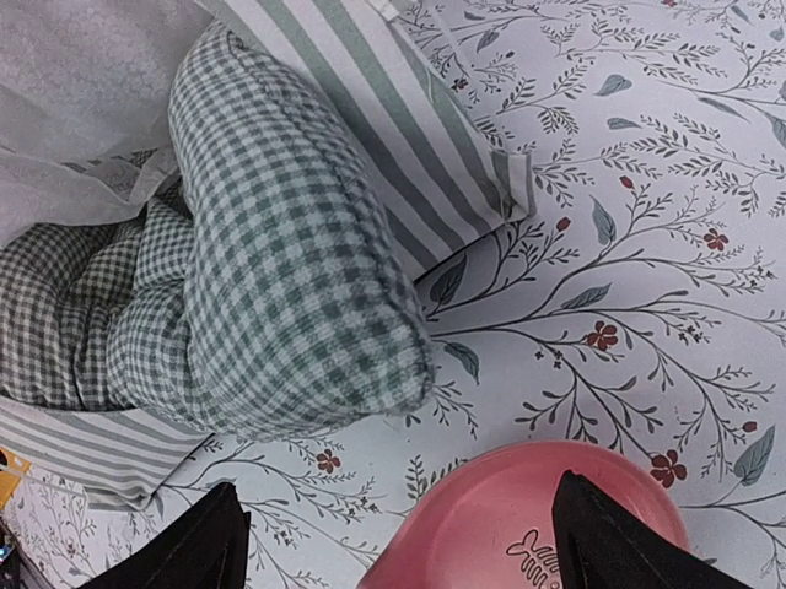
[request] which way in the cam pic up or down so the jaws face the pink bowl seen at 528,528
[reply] Move the hand down.
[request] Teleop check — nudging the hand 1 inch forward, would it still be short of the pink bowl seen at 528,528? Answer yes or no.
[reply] yes
